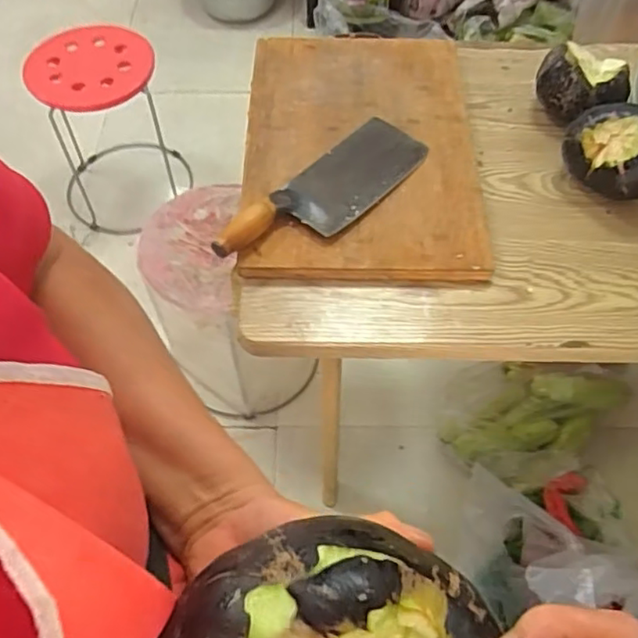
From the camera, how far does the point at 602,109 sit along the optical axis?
2.713ft

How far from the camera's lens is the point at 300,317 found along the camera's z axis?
75.3 cm

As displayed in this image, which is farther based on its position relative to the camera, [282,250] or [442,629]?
[282,250]

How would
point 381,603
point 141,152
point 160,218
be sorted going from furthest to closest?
point 141,152
point 160,218
point 381,603

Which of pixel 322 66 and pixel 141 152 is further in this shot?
pixel 141 152

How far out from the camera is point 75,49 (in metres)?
1.385

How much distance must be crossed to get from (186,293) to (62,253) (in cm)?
75.1

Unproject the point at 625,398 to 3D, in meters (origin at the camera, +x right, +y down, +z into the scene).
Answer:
(0.706, 0.183, 1.435)

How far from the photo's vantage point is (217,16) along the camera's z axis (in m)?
2.158

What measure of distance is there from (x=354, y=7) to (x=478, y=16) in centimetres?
38.9

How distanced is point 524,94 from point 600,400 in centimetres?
73.5

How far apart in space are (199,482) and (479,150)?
0.719 m

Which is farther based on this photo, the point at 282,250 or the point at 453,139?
the point at 453,139

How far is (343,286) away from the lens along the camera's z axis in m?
0.774

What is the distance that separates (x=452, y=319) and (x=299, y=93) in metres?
0.420

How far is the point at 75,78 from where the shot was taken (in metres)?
1.402

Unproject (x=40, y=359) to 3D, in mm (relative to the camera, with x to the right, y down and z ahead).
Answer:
(-108, 16, 242)

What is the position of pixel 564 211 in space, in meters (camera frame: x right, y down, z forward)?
(0.338, -0.148, 0.856)

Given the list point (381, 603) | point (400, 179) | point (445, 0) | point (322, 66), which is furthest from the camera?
point (445, 0)

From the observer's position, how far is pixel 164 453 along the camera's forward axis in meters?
0.340

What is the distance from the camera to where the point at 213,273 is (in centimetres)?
113.2

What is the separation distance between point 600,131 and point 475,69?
0.285 m

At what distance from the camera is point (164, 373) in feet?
1.185
